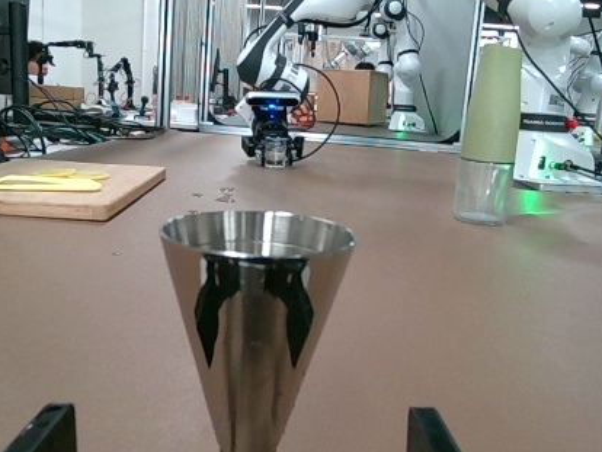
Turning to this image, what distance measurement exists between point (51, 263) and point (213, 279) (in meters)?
0.378

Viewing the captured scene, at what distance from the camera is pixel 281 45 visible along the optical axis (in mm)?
1193

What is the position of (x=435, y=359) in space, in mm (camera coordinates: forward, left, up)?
(343, -80, -80)

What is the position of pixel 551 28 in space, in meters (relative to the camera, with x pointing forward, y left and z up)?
(1.049, -0.468, 0.369)

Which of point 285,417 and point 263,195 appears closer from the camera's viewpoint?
point 285,417

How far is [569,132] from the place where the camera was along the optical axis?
3.841 ft

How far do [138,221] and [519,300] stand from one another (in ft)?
1.284

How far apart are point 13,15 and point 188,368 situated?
1379 mm

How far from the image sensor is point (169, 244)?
129mm

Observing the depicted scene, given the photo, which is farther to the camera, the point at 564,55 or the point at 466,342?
the point at 564,55

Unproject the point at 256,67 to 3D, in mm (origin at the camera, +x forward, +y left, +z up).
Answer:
(1165, 93, 332)

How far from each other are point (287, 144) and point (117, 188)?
1.765 feet

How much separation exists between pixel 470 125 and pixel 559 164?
1.656 ft

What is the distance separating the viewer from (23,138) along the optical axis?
3.883ft

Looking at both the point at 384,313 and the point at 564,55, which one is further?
the point at 564,55

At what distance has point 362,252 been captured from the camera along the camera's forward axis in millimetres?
572

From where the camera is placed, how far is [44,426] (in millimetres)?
134

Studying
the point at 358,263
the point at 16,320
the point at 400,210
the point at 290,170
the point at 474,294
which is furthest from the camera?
the point at 290,170

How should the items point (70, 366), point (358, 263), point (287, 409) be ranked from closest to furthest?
point (287, 409) → point (70, 366) → point (358, 263)

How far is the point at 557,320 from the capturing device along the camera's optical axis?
1.399 ft

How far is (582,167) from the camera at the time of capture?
117.1 cm

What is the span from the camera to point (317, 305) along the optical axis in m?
0.131

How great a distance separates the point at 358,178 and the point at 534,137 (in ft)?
1.238
